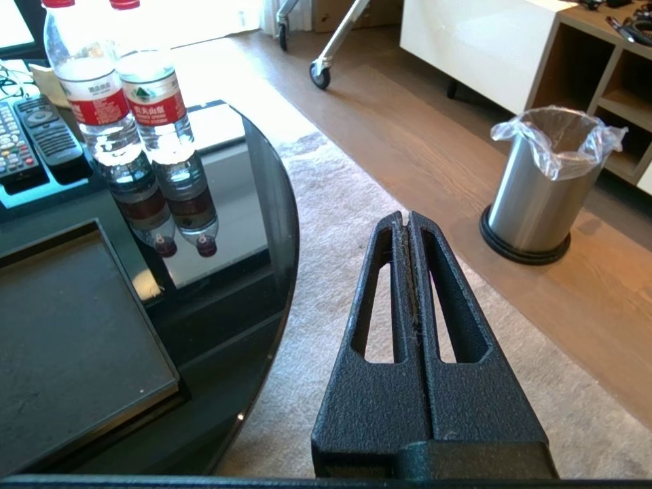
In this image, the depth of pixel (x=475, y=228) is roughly 113.2 cm.
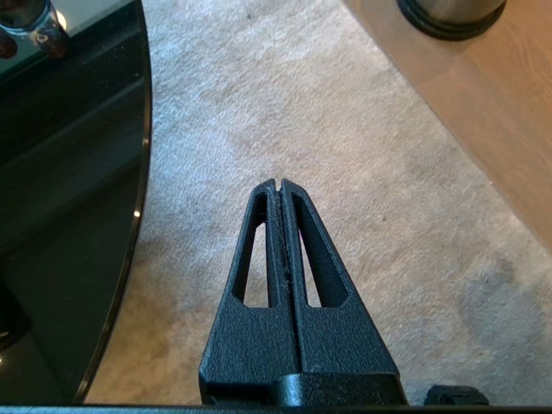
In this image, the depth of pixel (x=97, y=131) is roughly 24.9 cm.
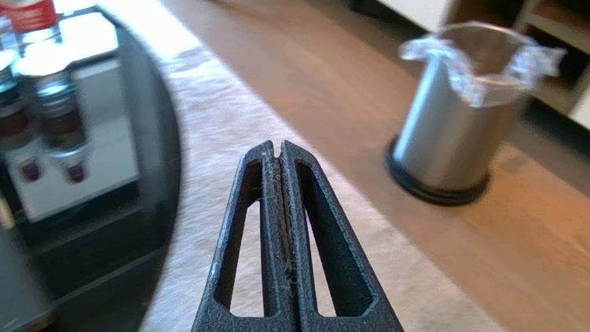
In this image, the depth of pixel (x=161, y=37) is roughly 145.4 cm.
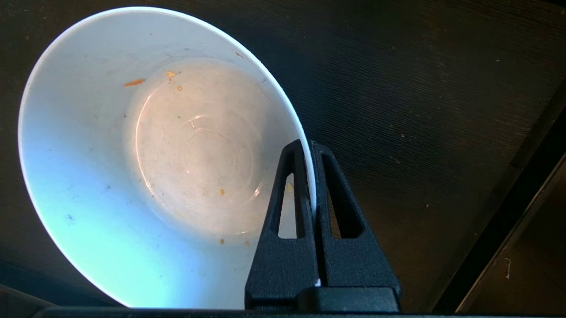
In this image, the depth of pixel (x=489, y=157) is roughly 13.0 cm.
